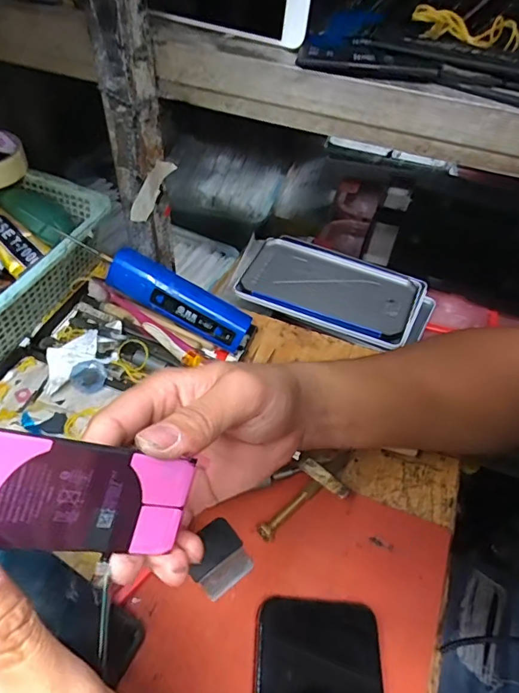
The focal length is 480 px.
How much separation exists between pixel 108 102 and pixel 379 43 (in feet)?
0.613

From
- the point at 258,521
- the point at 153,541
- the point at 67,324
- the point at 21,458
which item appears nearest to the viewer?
the point at 21,458

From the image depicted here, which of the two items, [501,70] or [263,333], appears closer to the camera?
[501,70]

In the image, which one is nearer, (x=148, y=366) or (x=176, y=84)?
(x=176, y=84)

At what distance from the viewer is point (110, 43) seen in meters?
0.306

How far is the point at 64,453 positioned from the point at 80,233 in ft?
0.983

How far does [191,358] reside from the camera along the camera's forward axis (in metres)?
0.406

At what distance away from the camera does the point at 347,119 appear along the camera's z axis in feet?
1.050

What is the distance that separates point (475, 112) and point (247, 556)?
31.7 cm

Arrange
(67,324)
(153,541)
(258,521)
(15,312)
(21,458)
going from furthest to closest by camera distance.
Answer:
1. (67,324)
2. (15,312)
3. (258,521)
4. (153,541)
5. (21,458)

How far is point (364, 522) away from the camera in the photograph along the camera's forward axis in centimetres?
34.4

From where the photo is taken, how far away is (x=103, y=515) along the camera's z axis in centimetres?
20.0

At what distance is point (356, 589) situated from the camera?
0.314 metres

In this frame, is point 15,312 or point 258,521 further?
point 15,312

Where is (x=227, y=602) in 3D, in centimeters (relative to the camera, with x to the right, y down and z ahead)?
(-2.0, 16.3, 30.6)

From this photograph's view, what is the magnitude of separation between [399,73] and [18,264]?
1.141 feet

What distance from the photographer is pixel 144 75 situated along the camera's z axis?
0.329 meters

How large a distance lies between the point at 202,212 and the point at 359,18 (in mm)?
454

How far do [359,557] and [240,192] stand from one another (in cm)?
60.4

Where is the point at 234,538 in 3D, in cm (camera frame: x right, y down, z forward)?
(-1.8, 13.4, 33.4)

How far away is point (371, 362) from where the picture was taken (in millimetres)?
341

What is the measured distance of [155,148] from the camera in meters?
0.373

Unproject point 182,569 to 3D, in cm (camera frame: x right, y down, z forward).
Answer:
(-3.4, 9.8, 21.1)
